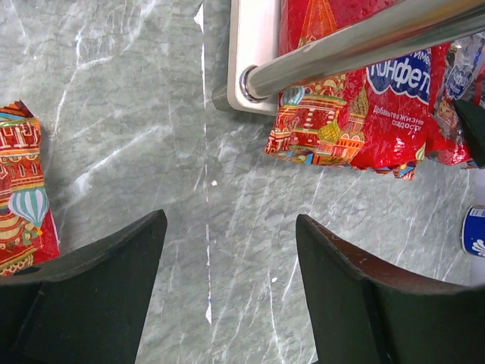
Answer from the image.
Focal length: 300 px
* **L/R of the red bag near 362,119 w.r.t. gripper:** right
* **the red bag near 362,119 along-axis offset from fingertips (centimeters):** 12.7
